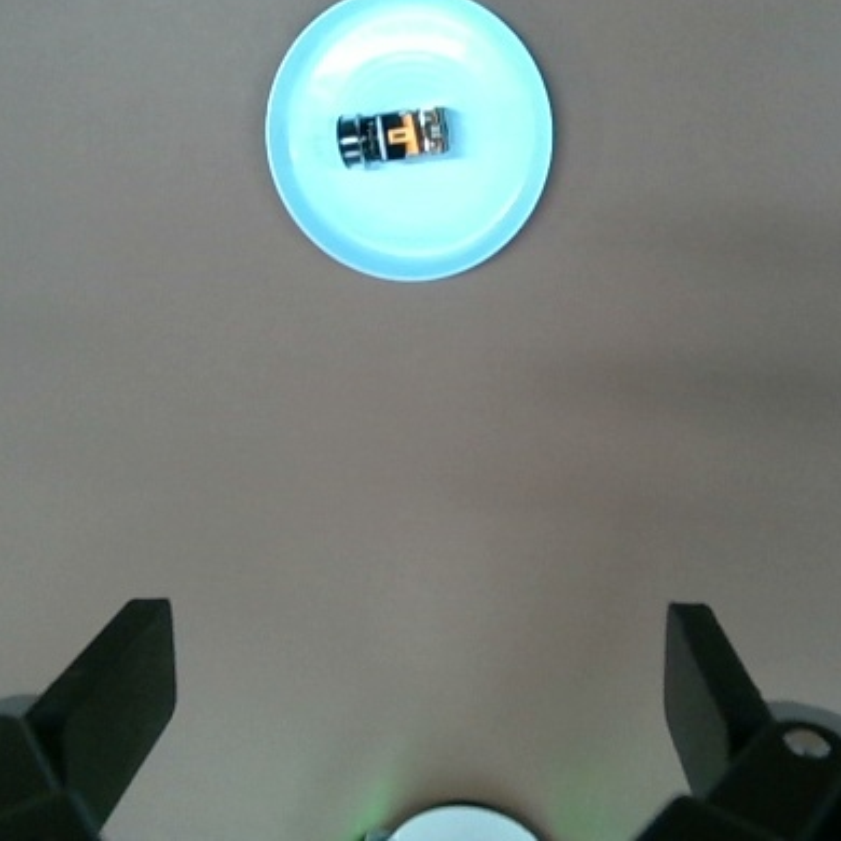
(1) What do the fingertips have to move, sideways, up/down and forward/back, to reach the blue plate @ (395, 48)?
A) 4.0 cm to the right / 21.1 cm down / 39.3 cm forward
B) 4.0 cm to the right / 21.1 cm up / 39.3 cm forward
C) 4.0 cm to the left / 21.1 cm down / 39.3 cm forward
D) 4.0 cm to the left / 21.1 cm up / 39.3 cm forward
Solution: D
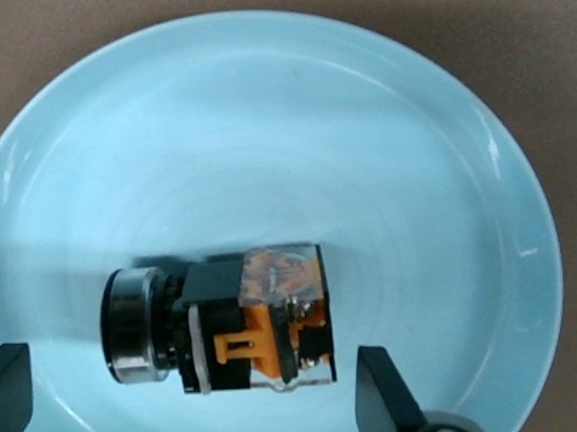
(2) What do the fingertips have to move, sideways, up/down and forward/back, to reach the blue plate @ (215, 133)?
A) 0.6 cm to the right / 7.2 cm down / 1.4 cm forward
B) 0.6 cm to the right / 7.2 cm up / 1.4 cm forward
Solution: B
